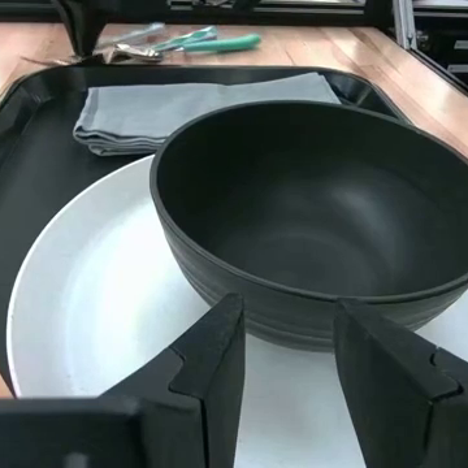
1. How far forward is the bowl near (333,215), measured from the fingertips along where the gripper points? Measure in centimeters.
14 cm more.
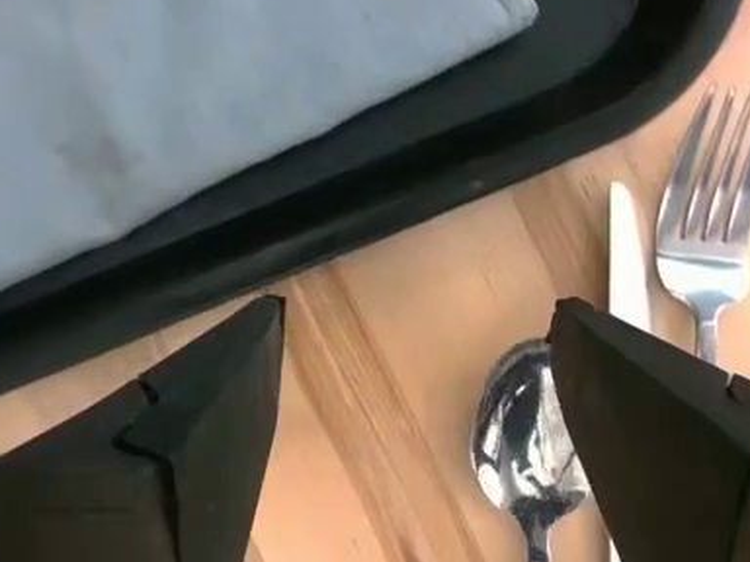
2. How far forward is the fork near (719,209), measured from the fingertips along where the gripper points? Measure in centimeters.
9 cm more.
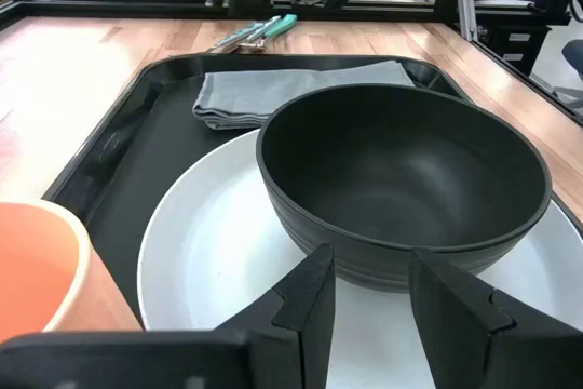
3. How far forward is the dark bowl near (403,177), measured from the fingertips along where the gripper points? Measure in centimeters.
14 cm more.
